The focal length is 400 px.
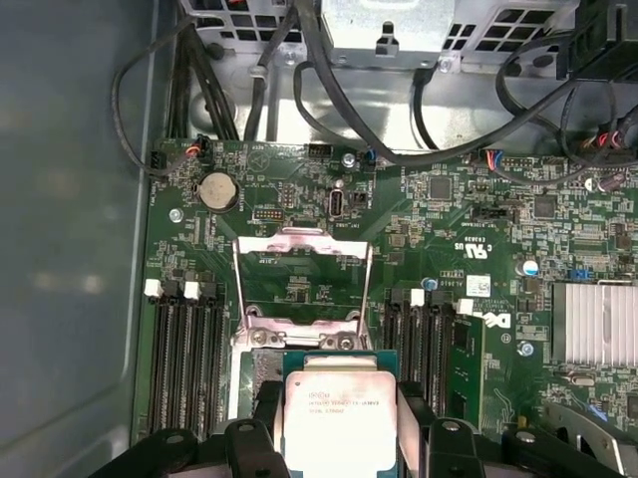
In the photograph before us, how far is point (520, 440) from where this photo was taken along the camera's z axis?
4.09 inches

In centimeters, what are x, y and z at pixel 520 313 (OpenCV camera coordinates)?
(11.1, 3.8, 21.4)

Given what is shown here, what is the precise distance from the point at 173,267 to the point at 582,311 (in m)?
0.219

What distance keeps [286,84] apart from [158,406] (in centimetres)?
19.8

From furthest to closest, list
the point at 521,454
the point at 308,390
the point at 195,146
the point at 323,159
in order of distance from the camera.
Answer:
the point at 323,159 → the point at 195,146 → the point at 308,390 → the point at 521,454

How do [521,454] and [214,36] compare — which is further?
[214,36]

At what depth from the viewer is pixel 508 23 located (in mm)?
203

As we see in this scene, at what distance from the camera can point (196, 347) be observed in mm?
213

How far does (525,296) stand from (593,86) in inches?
5.04

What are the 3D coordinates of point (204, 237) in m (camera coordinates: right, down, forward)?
(-0.062, -0.003, 0.219)

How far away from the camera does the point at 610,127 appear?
206 millimetres

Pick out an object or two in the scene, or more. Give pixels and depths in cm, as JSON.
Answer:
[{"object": "cpu cover", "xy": [299, 239], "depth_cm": 21.6}, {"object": "chip", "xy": [334, 410], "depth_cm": 14.8}]

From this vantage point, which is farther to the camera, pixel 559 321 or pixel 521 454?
pixel 559 321

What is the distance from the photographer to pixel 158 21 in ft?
0.726

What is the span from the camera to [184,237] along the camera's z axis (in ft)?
0.719

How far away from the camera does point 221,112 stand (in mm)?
234

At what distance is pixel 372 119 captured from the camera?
237 mm

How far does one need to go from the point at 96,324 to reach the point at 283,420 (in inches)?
3.87
